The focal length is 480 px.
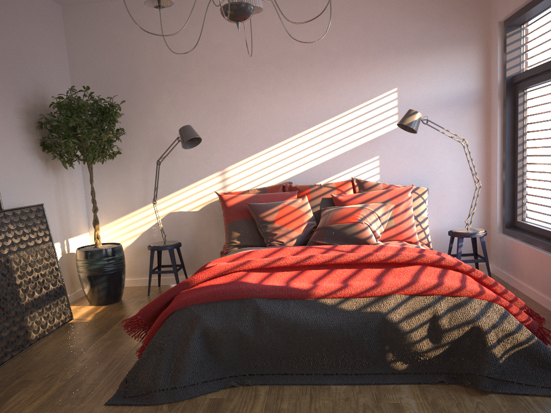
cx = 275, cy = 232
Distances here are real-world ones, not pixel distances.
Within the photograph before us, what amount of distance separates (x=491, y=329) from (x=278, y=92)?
3.13 m

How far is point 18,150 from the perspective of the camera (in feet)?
13.0

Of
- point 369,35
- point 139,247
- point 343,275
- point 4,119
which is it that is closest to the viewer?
point 343,275

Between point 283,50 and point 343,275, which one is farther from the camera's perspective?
point 283,50

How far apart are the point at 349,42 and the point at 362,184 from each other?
139cm

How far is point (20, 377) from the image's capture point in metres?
2.99

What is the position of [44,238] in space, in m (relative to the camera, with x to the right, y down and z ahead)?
(-1.91, 0.05, 3.94)

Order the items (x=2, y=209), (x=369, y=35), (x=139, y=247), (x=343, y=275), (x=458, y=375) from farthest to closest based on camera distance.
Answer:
(x=139, y=247), (x=369, y=35), (x=2, y=209), (x=343, y=275), (x=458, y=375)

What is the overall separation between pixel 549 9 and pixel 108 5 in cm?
396

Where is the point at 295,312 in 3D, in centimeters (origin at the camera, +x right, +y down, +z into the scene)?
(11, 45, 268)

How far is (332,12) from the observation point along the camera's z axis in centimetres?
458

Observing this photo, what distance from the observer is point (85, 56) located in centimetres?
483

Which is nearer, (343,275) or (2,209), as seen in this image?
(343,275)

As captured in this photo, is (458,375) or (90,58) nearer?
(458,375)

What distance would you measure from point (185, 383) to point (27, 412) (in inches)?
33.5

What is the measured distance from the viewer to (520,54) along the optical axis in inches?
168

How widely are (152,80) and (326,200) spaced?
2.15 m

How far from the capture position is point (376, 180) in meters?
4.79

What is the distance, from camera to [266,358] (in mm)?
2697

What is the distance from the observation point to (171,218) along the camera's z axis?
5.02 m

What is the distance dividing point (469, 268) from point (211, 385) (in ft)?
5.45

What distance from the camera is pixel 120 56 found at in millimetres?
4805

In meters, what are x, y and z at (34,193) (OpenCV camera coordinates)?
(-2.10, -0.34, 4.15)
